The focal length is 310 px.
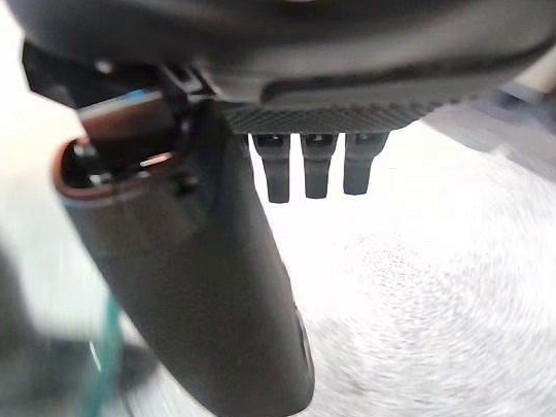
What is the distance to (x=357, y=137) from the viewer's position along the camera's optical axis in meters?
0.105

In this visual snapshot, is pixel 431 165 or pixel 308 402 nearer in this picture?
pixel 308 402

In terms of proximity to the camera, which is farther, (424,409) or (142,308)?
(424,409)

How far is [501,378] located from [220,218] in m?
0.457

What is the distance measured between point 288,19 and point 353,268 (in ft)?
1.603

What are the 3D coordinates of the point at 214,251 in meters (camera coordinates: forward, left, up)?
(0.068, 0.013, -0.009)

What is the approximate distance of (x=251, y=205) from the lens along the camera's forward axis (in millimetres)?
74

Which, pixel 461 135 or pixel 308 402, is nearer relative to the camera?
pixel 308 402

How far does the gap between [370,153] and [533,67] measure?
0.646m

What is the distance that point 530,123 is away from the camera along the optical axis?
626mm

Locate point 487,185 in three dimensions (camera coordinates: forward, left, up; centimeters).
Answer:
(55.5, -38.2, 4.1)

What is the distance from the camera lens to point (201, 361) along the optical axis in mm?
81

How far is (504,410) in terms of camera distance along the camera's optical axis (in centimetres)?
34.2

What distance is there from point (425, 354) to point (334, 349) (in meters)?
0.119

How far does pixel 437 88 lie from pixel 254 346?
2.86 inches

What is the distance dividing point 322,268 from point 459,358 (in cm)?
22.4

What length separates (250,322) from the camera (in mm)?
79

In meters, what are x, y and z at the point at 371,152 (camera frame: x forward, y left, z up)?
(0.111, -0.034, 0.020)

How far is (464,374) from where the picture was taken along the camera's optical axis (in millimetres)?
373

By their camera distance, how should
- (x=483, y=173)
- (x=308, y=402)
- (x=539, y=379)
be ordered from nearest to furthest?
(x=308, y=402)
(x=539, y=379)
(x=483, y=173)

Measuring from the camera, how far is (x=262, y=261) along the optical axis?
0.078 m

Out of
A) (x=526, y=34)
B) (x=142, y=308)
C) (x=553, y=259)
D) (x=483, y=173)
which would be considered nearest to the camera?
(x=526, y=34)

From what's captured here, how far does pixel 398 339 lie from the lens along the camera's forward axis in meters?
0.415
